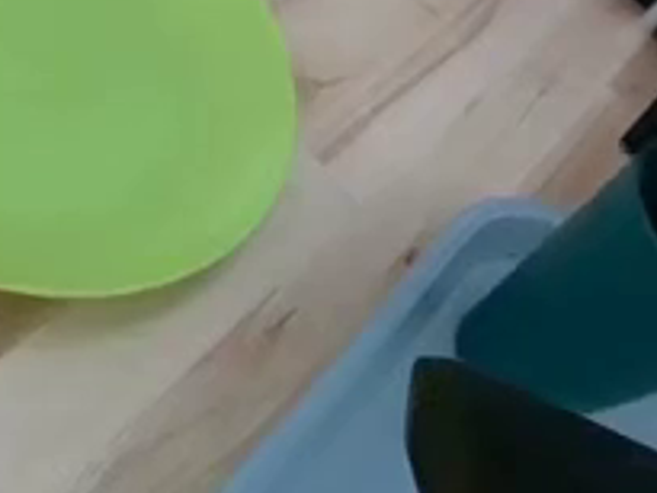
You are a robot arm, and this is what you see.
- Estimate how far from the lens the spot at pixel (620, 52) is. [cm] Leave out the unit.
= 65.6
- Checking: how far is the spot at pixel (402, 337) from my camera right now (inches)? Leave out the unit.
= 16.5
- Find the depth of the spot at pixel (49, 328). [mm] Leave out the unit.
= 341
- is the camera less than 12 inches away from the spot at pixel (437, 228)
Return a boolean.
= False
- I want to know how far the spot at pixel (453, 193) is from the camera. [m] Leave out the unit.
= 0.502
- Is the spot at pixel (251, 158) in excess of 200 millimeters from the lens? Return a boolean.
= True
